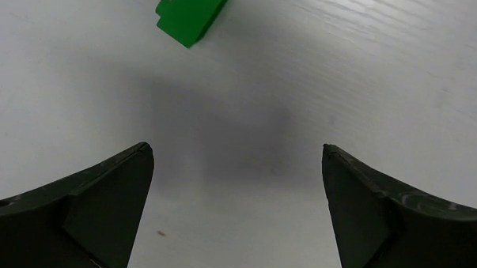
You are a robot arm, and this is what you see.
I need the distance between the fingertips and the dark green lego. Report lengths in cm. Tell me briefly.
Around 6.8 centimetres to the dark green lego.
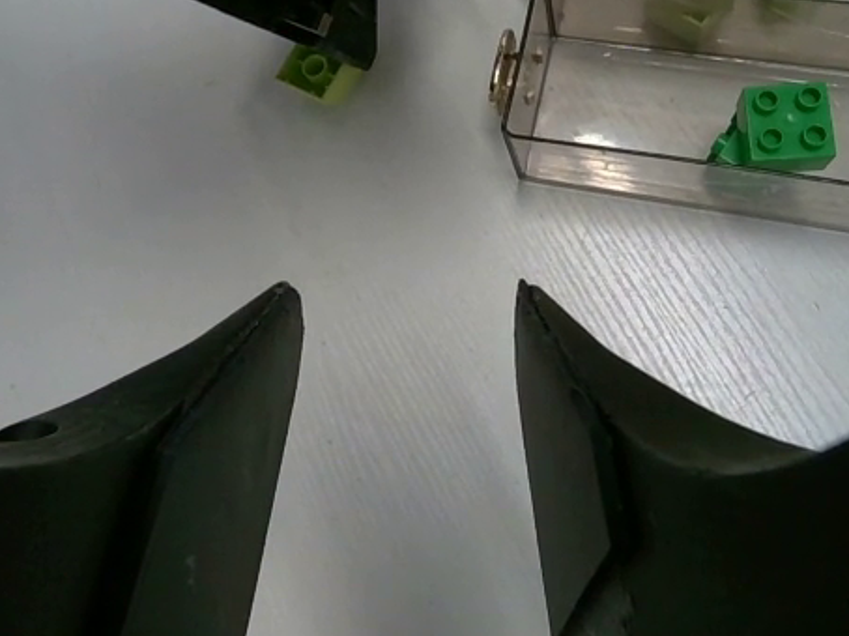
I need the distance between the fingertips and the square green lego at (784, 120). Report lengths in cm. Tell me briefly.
Around 20.8 centimetres to the square green lego at (784, 120).
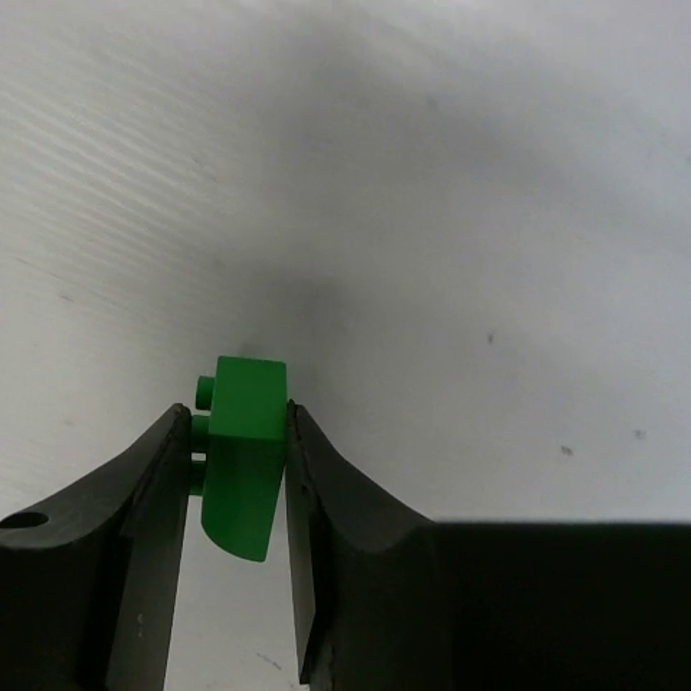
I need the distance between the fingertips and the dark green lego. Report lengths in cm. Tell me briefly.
Around 1.5 centimetres to the dark green lego.
